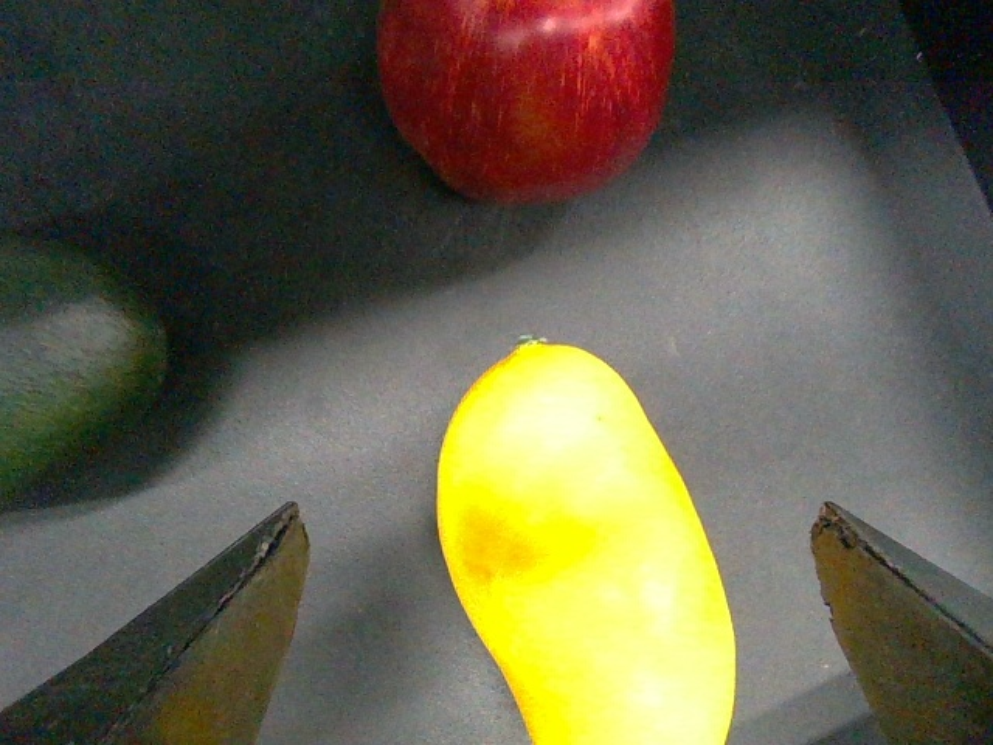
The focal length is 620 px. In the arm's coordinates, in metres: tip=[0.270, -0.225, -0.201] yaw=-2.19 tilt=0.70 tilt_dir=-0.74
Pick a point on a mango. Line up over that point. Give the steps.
Mango: pixel (582, 514)
Going straight down, the gripper lands at: (520, 511)
Error right in the picture ≈ 0.012 m
Error up in the picture ≈ 0.000 m
Picture right, in the arm's axes = (cos(yaw), sin(yaw)) = (cos(-2.19), sin(-2.19)) = (-0.580, -0.814)
Picture up, in the arm's axes = (-sin(yaw), cos(yaw)) = (0.814, -0.580)
Move = error right · picture right + error up · picture up = 0.012 · (-0.580, -0.814) + 0.000 · (0.814, -0.580) = (-0.007, -0.010) m
Target = tip + move = (0.270, -0.225) + (-0.007, -0.010) = (0.263, -0.235) m
Length of the move = √((-0.007)² + (-0.010)²) = 0.012 m
Already lined up (within 0.02 m)? 0.012 < 0.02, so yes
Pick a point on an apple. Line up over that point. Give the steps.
Apple: pixel (528, 79)
Going straight down, the gripper lands at: (520, 511)
Error right in the picture ≈ -0.002 m
Error up in the picture ≈ 0.086 m
Picture right, in the arm's axes = (cos(yaw), sin(yaw)) = (cos(-2.19), sin(-2.19)) = (-0.580, -0.814)
Picture up, in the arm's axes = (-sin(yaw), cos(yaw)) = (0.814, -0.580)
Move = error right · picture right + error up · picture up = -0.002 · (-0.580, -0.814) + 0.086 · (0.814, -0.580) = (0.071, -0.048) m
Target = tip + move = (0.270, -0.225) + (0.071, -0.048) = (0.341, -0.273) m
Length of the move = √(0.071² + (-0.048)²) = 0.086 m
Already lined up (within 0.02 m)? 0.086 ≥ 0.02, so no
